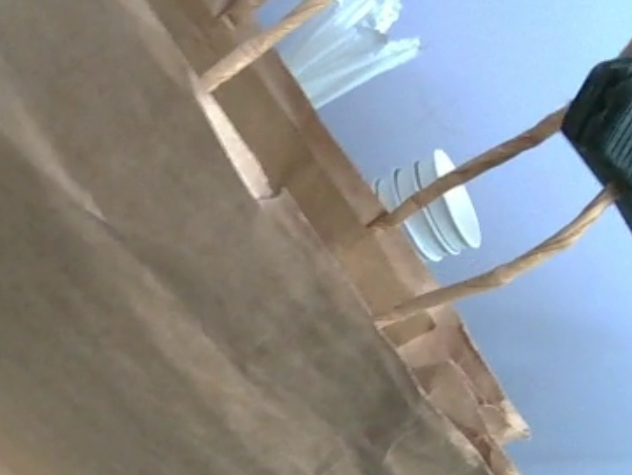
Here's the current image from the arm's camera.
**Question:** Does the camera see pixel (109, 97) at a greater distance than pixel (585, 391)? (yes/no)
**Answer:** no

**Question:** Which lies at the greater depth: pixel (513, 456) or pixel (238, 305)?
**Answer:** pixel (513, 456)

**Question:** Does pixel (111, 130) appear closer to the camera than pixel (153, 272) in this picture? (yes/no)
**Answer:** yes

